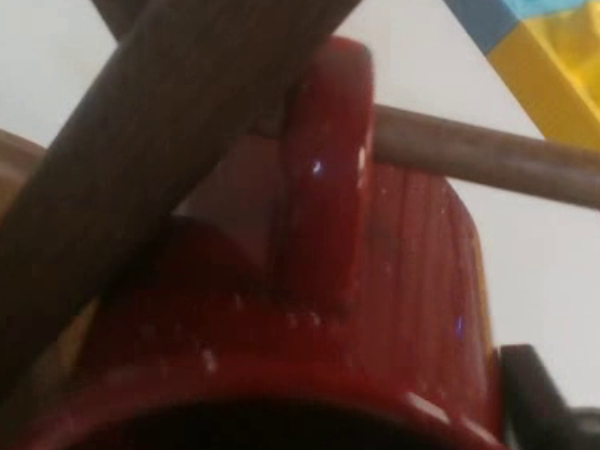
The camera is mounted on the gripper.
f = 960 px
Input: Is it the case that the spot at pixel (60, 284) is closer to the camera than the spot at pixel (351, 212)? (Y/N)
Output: N.
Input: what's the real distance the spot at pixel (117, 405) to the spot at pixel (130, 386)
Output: That's roughly 0.3 centimeters.
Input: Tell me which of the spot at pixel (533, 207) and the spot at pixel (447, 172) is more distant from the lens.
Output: Looks like the spot at pixel (533, 207).
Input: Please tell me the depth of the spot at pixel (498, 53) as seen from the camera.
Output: Its depth is about 91.8 centimeters.
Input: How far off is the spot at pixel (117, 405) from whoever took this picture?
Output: Depth: 13.4 centimeters.
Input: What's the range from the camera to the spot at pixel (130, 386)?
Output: About 13.3 centimeters.
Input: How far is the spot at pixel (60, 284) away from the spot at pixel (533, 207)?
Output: They're about 30.8 centimeters apart.
